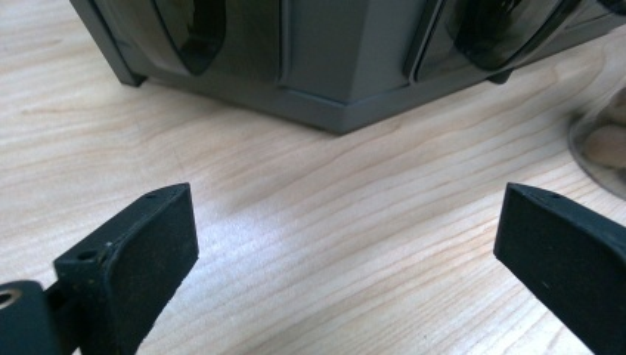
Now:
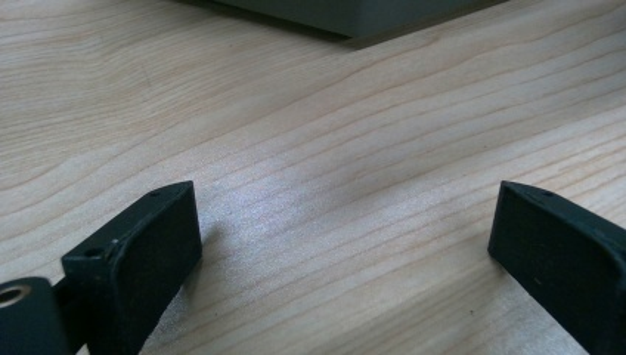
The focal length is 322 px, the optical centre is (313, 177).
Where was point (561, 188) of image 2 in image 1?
hidden
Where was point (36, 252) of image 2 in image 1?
hidden
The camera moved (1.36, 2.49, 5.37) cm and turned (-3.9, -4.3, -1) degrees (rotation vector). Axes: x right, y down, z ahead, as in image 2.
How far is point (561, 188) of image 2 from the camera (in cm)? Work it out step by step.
Same point in image 1: hidden, so can't triangulate
Depth by eye ~ 13.8 cm
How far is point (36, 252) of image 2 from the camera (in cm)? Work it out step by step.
Same point in image 1: hidden, so can't triangulate
Depth by eye ~ 12.7 cm
